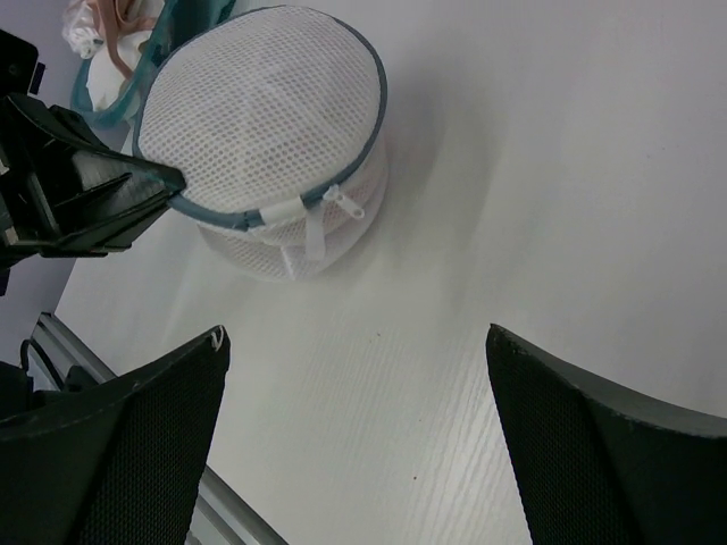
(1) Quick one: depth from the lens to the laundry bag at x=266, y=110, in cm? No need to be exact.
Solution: Looking through the camera, the laundry bag at x=266, y=110 is about 26 centimetres away.
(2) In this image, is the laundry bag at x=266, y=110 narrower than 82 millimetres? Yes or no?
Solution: No.
